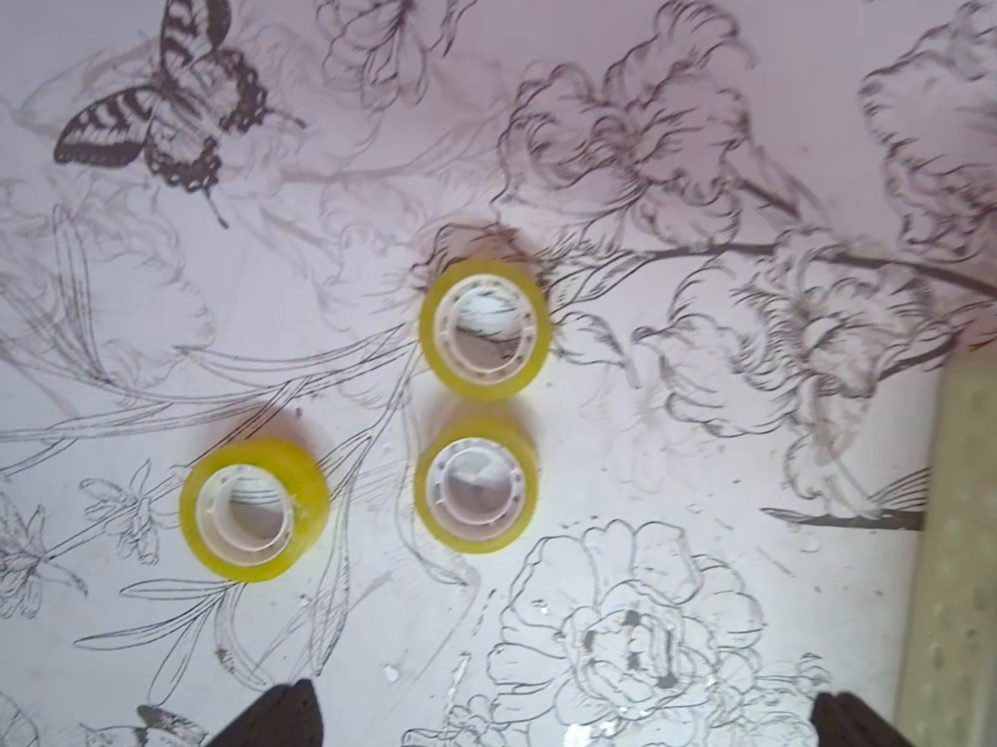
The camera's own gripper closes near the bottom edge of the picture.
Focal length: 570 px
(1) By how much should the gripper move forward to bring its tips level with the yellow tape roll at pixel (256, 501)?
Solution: 118 millimeters
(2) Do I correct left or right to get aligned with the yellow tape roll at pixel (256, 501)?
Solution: Left
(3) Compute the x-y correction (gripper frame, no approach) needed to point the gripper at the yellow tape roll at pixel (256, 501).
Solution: Left: 119 millimeters; down: 45 millimeters
